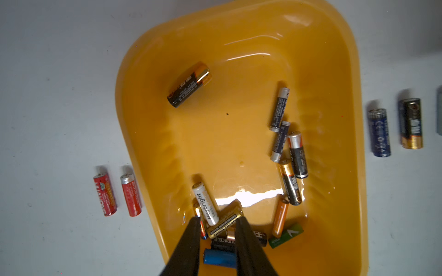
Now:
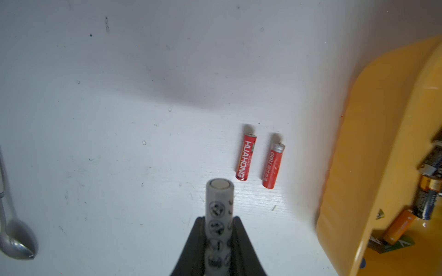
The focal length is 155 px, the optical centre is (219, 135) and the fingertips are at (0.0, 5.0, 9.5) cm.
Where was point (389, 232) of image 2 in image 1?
[274, 225]
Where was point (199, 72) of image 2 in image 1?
[43, 137]
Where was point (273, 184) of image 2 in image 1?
[134, 212]
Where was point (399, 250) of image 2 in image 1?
[289, 241]
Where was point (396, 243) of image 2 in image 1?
[284, 235]
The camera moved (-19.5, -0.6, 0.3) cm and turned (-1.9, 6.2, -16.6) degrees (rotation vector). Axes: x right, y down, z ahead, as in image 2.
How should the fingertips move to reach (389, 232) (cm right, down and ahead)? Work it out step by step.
Same point in image 1: (274, 225)
Lens distortion: small
With the camera's turn undone = (274, 225) rotated by (1.9, -6.2, 16.6) degrees = (229, 225)
Disparity in x = 229 − 389 = -160 px
Pixels from centre = 229 − 219 = 10 px
Depth = (focal length × move right − pixels from centre × move ahead) / disparity = (155 × (-19.5) − 10 × 0.3) / (-160) = (-3022.5 − 3) / (-160) = -3025.5 / (-160) = 18.9 cm
Right of the camera ≈ 20.9 cm
Down from the camera ≈ 11.1 cm
From the fingertips = (right, down, depth) − fingertips = (20.9, 11.1, 18.9) − (0.0, 5.0, 9.5) = (20.9, 6.1, 9.4) cm
Between the fingers? no
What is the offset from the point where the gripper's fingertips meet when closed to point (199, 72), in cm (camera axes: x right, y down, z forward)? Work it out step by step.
Same point in image 1: (43, 137)
Lens distortion: small
With the camera's turn undone = (43, 137) rotated by (1.9, -6.2, 16.6) degrees = (7, 71)
Disparity in x = 7 − 199 = -192 px
Pixels from centre = 7 − 219 = -212 px
Depth = (focal length × move right − pixels from centre × move ahead) / disparity = (155 × (-19.5) − (-212) × 0.3) / (-192) = (-3022.5 − (-63.6)) / (-192) = -2958.9 / (-192) = 15.4 cm
Right of the camera ≈ -1.9 cm
Down from the camera ≈ -5.9 cm
From the fingertips = (right, down, depth) − fingertips = (-1.9, -5.9, 15.4) − (0.0, 5.0, 9.5) = (-1.9, -10.9, 5.9) cm
Between the fingers? no
